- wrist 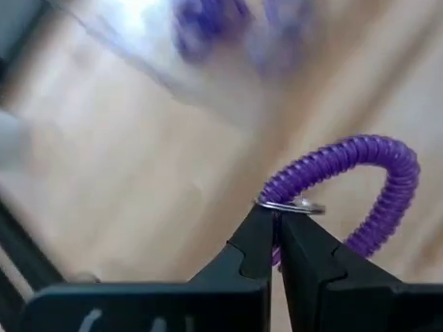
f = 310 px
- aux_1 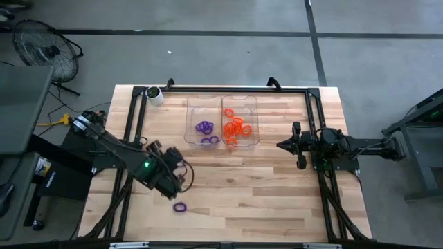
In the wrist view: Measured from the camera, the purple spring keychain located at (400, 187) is 103 millimetres away.
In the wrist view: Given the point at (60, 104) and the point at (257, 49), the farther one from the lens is the point at (60, 104).
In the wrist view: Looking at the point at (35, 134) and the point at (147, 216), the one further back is the point at (35, 134).
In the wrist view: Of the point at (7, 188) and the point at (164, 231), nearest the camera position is the point at (164, 231).
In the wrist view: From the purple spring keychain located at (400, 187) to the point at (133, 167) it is 288 millimetres.
